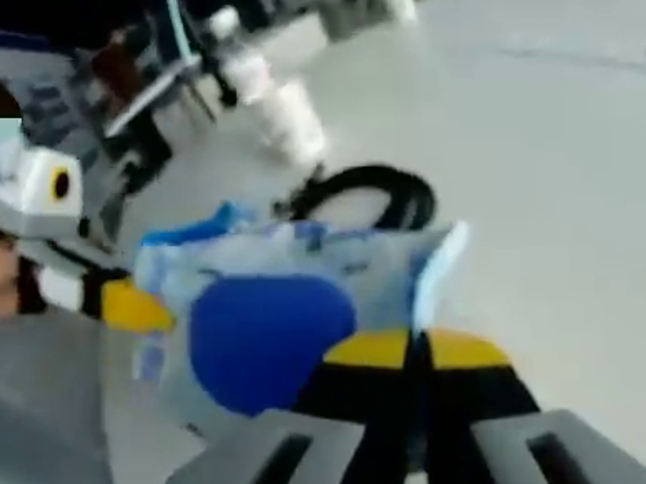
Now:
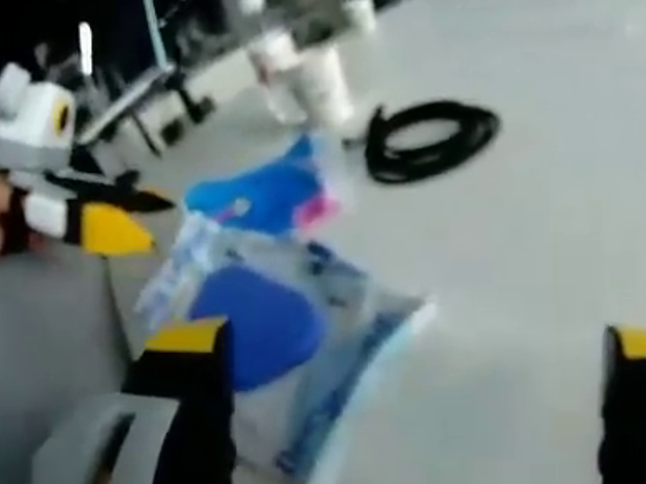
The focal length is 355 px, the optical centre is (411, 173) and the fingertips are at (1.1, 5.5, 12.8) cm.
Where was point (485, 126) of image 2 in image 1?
[419, 204]
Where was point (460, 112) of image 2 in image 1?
[394, 180]
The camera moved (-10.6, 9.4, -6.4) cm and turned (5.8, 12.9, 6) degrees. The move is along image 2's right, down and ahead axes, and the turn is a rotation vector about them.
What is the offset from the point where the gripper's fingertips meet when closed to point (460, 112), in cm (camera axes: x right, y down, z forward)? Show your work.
Match in image 1: (394, 180)
Lens distortion: small
Corrected for the turn = (394, 180) rotated by (-5.8, -12.9, -6) degrees = (314, 223)
Disparity in x = 314 - 460 = -146 px
Pixels from centre = 314 - 411 = -97 px
Depth = (focal length × move right - pixels from centre × move ahead) / disparity = (355 × (-10.6) - (-97) × (-6.4)) / (-146) = (-3763 - 620.8) / (-146) = -4383.8 / (-146) = 30.0 cm
Right of the camera ≈ 4.2 cm
Down from the camera ≈ -5.3 cm
From the fingertips = (right, down, depth) - fingertips = (4.2, -5.3, 30.0) - (1.1, 5.5, 12.8) = (3.1, -10.8, 17.2) cm
Between the fingers? no
